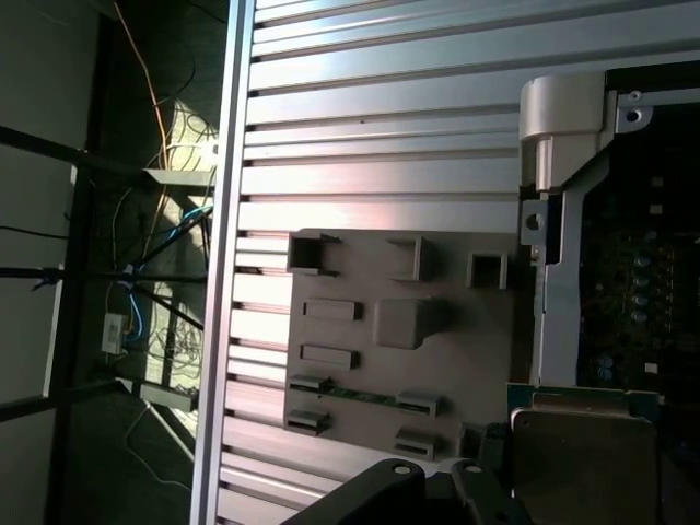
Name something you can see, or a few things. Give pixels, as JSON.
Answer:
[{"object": "cpu", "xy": [580, 465]}]

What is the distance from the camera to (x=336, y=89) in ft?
1.254

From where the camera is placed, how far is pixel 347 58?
0.381m

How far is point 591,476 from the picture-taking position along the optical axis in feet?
0.412

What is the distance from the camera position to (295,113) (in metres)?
0.394

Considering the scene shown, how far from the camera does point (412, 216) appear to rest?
35.6 centimetres

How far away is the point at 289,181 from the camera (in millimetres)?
391

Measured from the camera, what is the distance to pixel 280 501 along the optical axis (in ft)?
1.287

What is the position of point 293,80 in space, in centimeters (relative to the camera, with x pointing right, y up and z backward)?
(-5.1, 17.2, -39.4)

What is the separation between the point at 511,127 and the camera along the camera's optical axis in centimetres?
32.0
